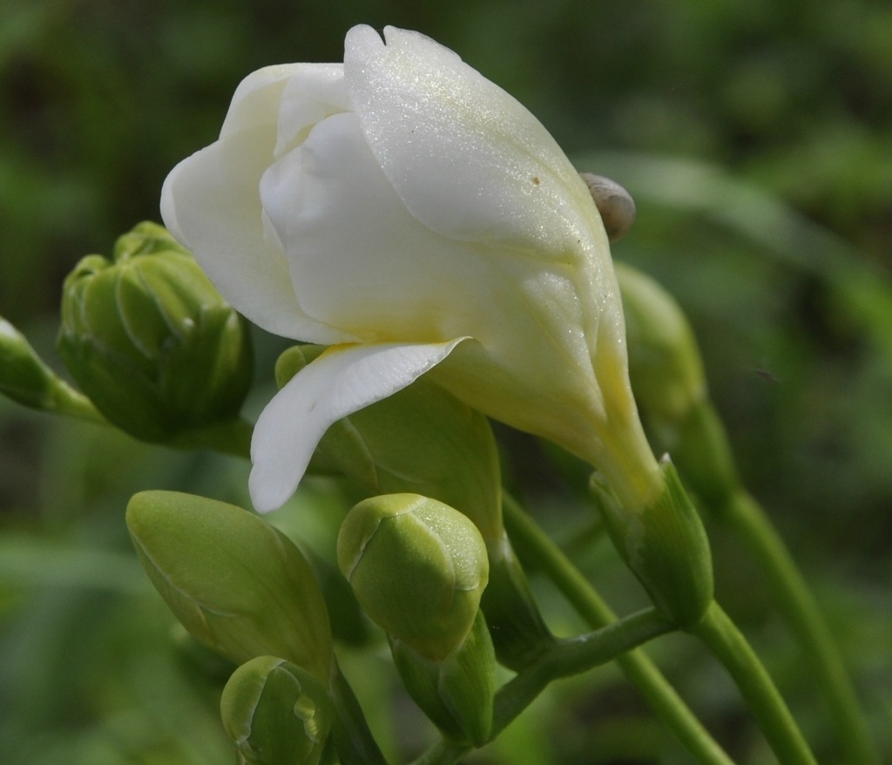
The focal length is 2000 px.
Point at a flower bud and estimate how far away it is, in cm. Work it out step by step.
Position in the image: (442, 474)
Edge pixels: (319, 345), (551, 640)
Apparent span = sqrt((551 - 319)**2 + (640 - 345)**2) = 375 px
Actual span ~ 2.8 cm
Depth = focal length * actual span / apparent span = 2000 * 2.8 / 375 = 14.9 cm
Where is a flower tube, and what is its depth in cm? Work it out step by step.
Position in the image: (411, 254)
Edge pixels: (229, 111), (661, 479)
Apparent span = sqrt((661 - 229)**2 + (479 - 111)**2) = 567 px
Actual span ~ 4.0 cm
Depth = focal length * actual span / apparent span = 2000 * 4.0 / 567 = 14.1 cm
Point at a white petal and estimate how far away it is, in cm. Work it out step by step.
Position in the image: (466, 148)
Edge pixels: (346, 44), (603, 255)
Apparent span = sqrt((603 - 346)**2 + (255 - 44)**2) = 333 px
Actual span ~ 2.3 cm
Depth = focal length * actual span / apparent span = 2000 * 2.3 / 333 = 13.8 cm
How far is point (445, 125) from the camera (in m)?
0.14
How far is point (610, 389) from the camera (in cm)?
15.1
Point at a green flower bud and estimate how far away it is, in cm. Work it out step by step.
Position in the image: (675, 389)
Edge pixels: (627, 267), (719, 506)
Apparent span = sqrt((719 - 627)**2 + (506 - 267)**2) = 256 px
Actual span ~ 2.5 cm
Depth = focal length * actual span / apparent span = 2000 * 2.5 / 256 = 19.5 cm
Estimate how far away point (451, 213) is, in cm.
13.8
